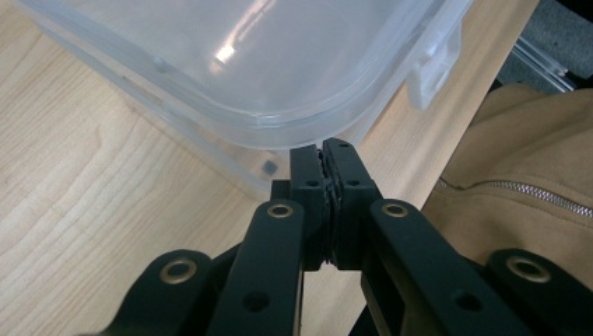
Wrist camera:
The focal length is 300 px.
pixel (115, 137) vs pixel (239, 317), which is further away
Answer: The more distant is pixel (115, 137).
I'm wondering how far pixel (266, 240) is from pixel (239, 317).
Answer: Just about 20 millimeters.
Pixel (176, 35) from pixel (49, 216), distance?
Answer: roughly 177 millimeters
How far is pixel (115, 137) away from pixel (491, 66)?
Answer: Just about 367 millimeters.
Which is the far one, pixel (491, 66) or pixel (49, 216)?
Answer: Pixel (491, 66) is farther.
